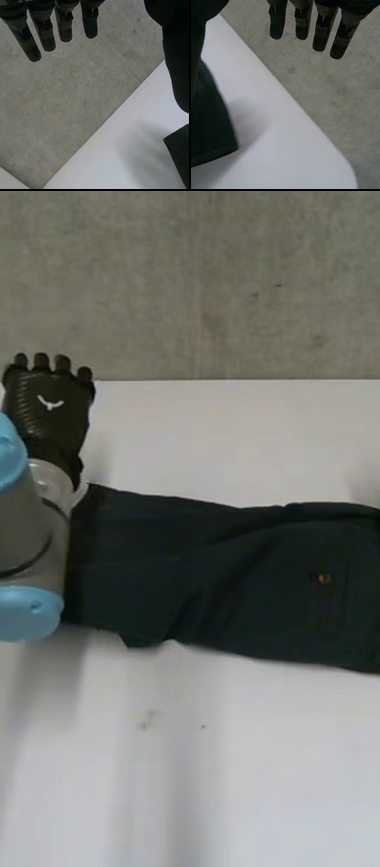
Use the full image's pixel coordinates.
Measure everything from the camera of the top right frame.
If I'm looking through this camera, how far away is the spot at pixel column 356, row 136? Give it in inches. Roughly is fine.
24
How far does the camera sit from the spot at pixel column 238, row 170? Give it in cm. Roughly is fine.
22
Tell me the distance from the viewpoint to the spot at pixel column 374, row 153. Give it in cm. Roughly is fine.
59
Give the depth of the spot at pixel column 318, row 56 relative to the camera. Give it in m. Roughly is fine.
0.58
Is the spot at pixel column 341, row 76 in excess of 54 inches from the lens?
Nope.
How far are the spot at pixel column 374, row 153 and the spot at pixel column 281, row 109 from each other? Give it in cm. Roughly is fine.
39
